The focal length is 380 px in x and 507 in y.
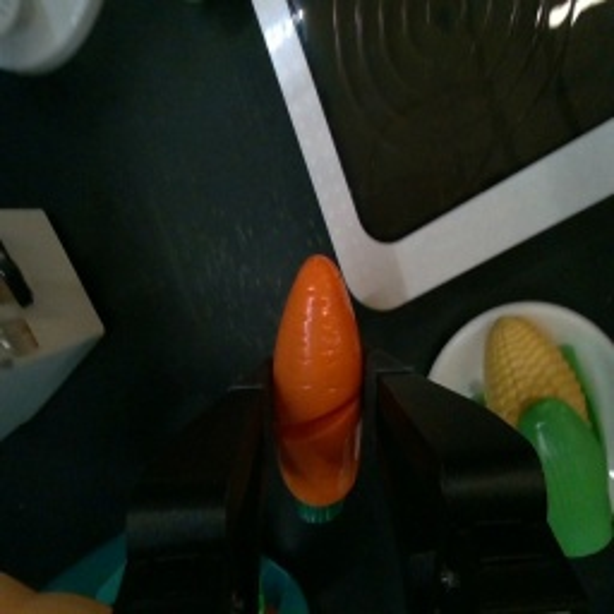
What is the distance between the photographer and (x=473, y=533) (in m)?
0.071

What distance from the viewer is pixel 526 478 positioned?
7.2 centimetres

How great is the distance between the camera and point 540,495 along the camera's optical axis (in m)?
0.072

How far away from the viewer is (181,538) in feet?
0.227

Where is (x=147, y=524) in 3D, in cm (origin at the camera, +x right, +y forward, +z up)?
(-3.0, 6.9, -3.0)

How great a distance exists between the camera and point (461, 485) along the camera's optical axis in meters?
0.071

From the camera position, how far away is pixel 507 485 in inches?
2.81

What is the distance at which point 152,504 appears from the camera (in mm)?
70

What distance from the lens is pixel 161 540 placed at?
0.227 ft

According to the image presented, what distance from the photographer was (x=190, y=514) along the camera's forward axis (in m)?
0.070
